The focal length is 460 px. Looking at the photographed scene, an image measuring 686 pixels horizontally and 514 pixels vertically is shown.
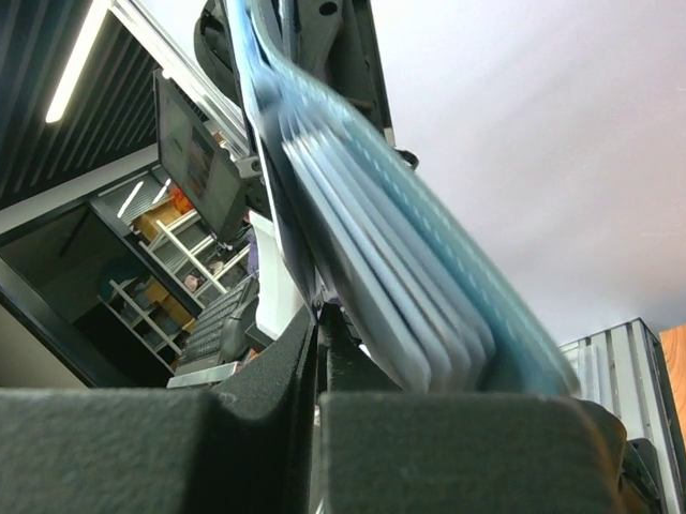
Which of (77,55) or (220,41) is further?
(77,55)

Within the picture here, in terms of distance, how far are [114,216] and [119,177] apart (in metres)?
0.404

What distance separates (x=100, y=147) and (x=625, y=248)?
4.534 m

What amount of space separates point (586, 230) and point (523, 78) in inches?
8.62

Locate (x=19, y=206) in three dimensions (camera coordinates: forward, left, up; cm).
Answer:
(387.5, 274.8, 43.4)

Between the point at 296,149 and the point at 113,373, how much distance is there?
453.1cm

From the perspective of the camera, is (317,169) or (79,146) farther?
(79,146)

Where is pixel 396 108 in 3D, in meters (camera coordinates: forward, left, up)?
(0.631, -0.073, 0.204)

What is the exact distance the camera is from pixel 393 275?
0.267 ft

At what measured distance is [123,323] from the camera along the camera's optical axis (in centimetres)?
444.5

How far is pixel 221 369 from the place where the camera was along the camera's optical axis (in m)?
0.606

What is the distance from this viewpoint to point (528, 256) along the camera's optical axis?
665 mm

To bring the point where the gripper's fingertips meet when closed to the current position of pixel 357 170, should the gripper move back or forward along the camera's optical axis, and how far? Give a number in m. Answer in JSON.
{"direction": "back", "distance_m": 0.060}

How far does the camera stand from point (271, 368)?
0.295 feet

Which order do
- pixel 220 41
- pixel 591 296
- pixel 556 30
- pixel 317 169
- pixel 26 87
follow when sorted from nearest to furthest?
pixel 317 169 < pixel 220 41 < pixel 556 30 < pixel 591 296 < pixel 26 87

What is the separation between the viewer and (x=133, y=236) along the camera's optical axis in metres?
4.384

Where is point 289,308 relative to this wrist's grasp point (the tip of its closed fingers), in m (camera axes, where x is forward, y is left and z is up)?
(0.313, 0.046, -0.033)

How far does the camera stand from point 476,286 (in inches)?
3.00

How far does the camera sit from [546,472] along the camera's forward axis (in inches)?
1.20

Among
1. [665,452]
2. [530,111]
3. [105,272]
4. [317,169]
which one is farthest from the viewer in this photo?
[105,272]

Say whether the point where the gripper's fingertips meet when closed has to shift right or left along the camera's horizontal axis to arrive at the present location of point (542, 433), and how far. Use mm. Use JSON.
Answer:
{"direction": "right", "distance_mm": 20}

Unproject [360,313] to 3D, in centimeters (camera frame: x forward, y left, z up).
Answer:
(9.2, -0.4, -1.1)

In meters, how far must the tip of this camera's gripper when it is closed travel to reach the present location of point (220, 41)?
0.227

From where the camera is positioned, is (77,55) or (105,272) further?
(105,272)

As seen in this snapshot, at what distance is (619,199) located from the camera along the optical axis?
57.8 cm

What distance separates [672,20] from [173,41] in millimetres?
653

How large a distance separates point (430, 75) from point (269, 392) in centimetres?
58.5
